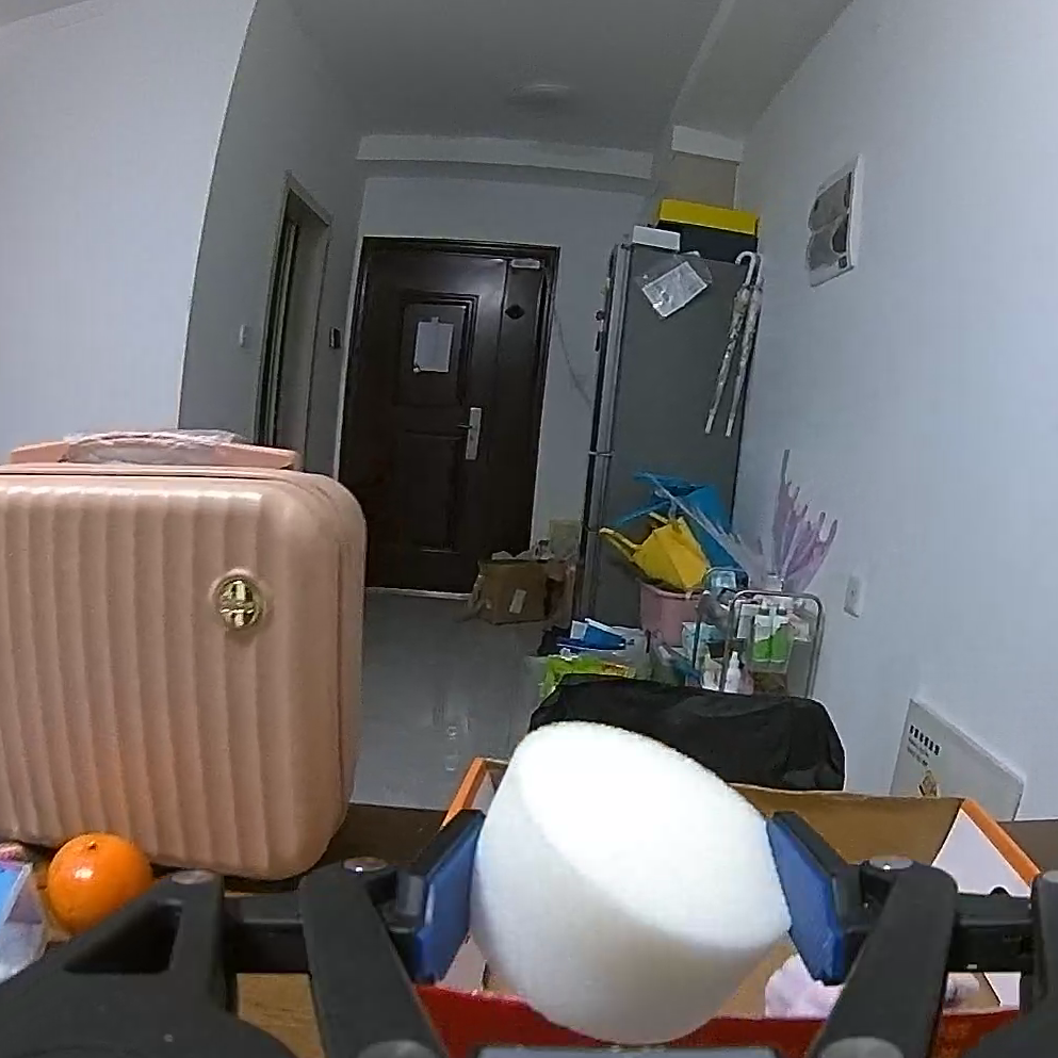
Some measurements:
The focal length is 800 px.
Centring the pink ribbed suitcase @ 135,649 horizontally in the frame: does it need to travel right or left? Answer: right
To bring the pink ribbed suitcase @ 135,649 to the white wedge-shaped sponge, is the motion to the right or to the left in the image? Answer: right
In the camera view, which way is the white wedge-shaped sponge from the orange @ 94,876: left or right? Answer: right
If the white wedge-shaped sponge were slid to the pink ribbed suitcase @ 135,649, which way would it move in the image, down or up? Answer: up
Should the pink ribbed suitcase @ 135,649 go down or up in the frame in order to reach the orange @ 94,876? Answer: down
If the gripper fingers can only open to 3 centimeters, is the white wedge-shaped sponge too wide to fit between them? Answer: yes
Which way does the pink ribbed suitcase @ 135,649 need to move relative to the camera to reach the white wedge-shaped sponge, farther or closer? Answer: closer
